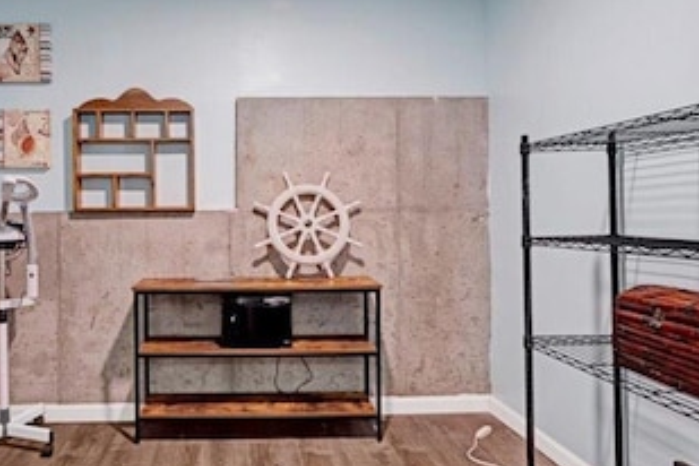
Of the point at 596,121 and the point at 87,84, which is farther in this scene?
the point at 87,84

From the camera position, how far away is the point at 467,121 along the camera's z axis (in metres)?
3.72

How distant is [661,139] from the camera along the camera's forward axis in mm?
2378

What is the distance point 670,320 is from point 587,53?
51.2 inches

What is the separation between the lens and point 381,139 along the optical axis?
361 centimetres

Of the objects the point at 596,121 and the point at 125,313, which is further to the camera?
the point at 125,313

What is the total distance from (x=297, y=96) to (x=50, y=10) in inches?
55.9

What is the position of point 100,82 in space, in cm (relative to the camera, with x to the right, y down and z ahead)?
(-136, -82, 330)

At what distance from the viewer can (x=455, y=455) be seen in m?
3.11

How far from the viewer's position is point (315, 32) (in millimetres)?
3542

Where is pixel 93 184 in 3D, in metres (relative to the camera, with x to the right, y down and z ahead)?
(-1.39, -0.27, 3.31)

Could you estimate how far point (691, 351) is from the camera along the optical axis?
182 centimetres

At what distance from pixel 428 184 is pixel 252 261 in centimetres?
105

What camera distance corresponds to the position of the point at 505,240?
3.56 metres

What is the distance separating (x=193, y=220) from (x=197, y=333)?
61 cm

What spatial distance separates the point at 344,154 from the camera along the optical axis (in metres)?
3.58

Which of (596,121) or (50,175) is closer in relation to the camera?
(596,121)

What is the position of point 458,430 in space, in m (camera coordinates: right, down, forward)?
(0.51, 1.00, 3.45)

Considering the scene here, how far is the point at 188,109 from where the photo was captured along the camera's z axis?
336 centimetres

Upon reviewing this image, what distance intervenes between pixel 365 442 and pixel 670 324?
172 cm

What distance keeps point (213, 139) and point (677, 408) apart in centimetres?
243
